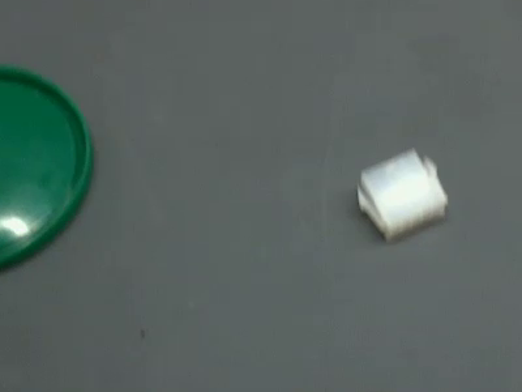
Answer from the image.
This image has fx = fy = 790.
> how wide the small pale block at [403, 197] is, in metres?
0.031
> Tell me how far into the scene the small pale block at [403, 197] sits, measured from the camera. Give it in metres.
0.290
